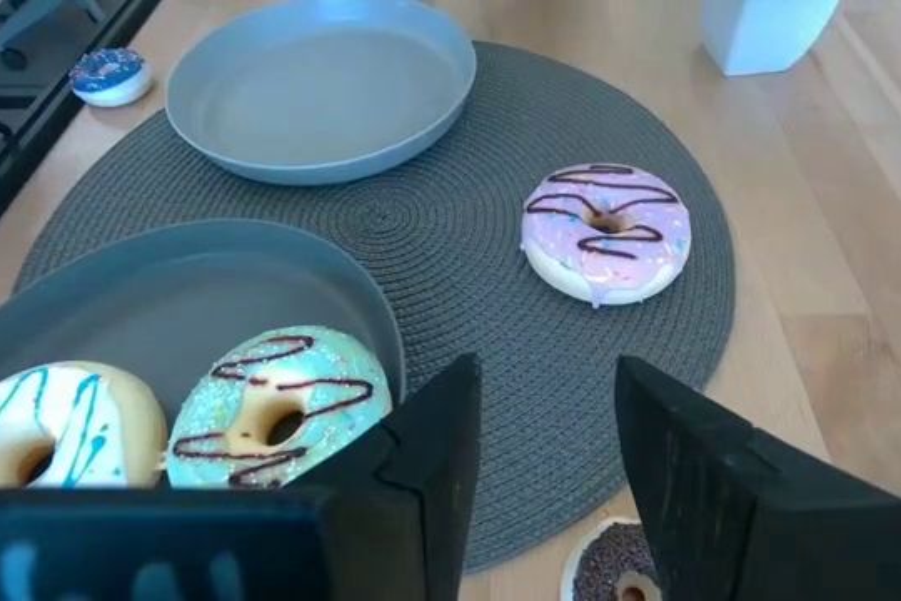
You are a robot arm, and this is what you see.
- Which way — right or left — should the gripper move to line up with the tiny dark donut at (618, 570)?
- Right
- which way would the cream donut at (35, 428) have to go, left or right, to be in the middle of the frame horizontally?
- Right
